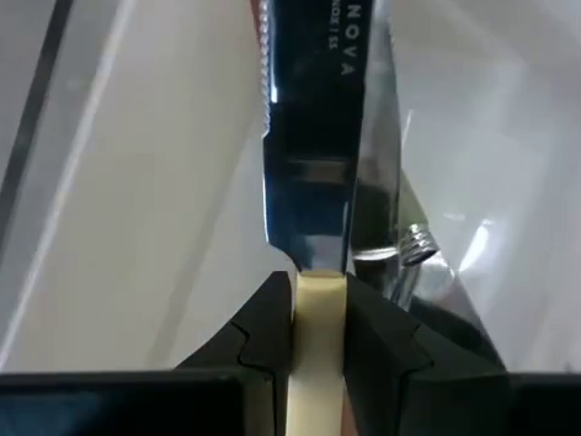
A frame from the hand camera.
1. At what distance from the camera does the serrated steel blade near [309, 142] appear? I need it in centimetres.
It's 8.2 cm away.
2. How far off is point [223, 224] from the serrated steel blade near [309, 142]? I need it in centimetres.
9.3 cm
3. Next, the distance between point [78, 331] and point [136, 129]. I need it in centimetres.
approx 10.0 cm
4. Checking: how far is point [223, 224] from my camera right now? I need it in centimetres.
About 16.7 cm from the camera.
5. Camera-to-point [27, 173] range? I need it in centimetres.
Roughly 20.0 cm from the viewpoint.
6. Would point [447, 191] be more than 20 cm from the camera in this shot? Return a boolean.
False
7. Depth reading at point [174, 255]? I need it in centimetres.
Around 17.3 cm.
